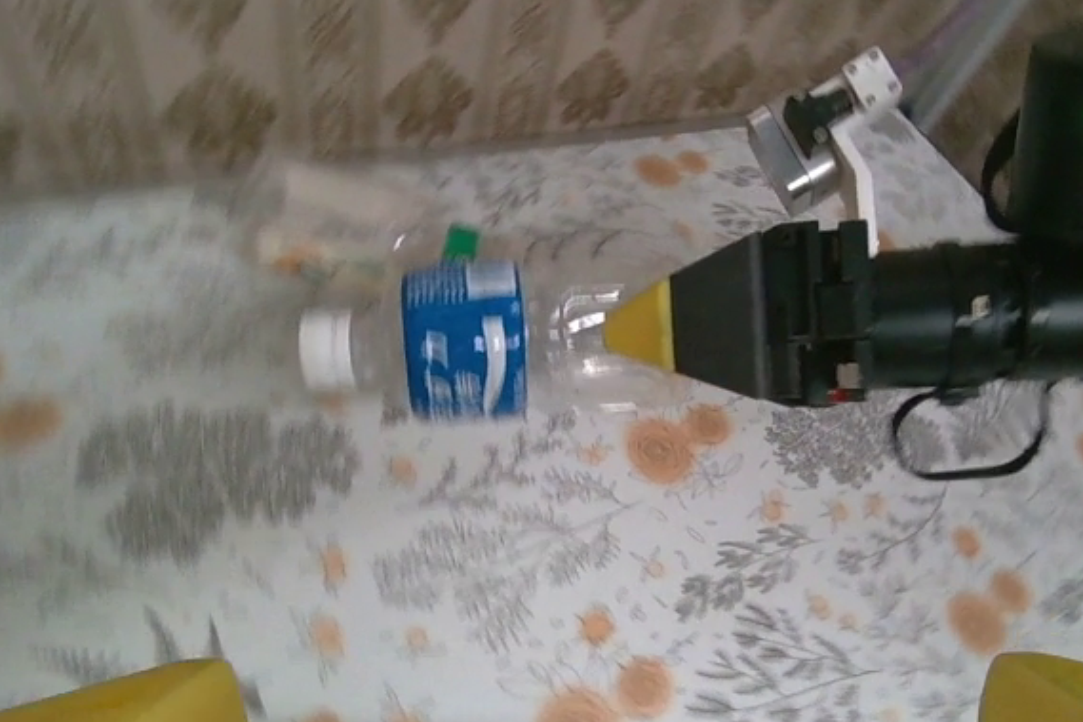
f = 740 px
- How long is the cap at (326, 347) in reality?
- 3.2 centimeters.
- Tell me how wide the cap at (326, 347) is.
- 2.1 centimeters.
